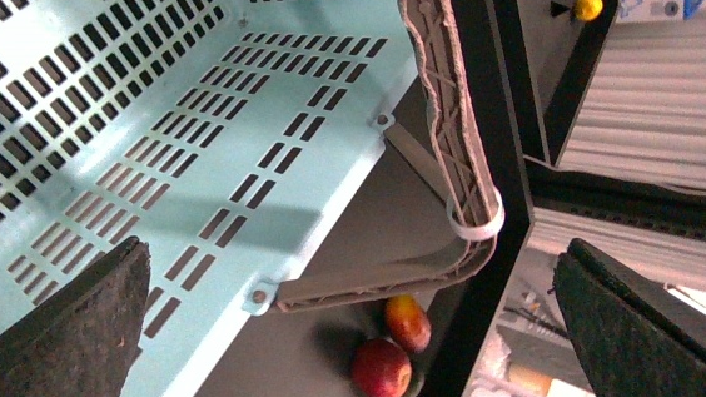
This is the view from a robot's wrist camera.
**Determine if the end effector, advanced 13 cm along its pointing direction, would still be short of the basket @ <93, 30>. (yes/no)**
Yes

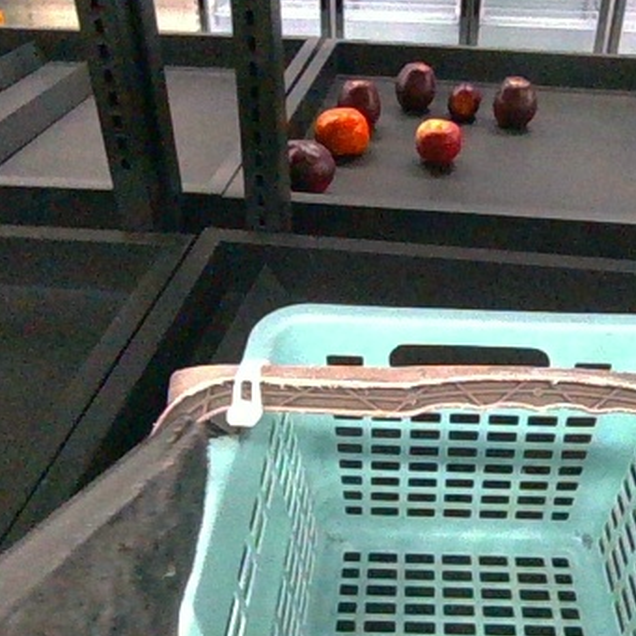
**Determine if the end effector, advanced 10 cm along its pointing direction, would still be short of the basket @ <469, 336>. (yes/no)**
Yes

